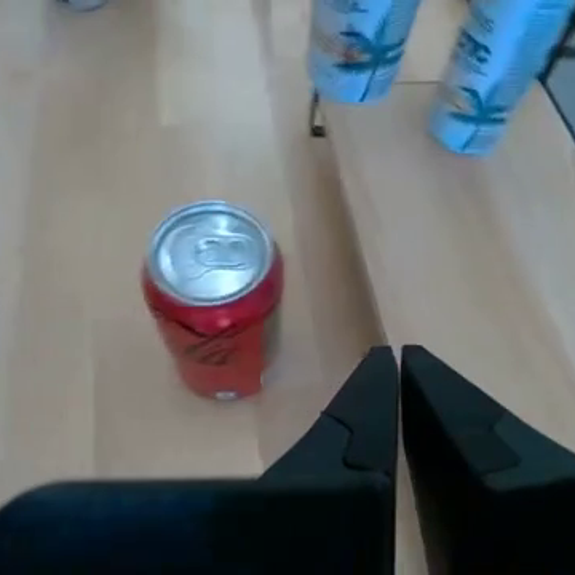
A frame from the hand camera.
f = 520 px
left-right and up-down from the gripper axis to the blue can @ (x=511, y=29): 0.087 m right, 0.091 m up
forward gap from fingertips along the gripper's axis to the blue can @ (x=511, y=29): 0.234 m
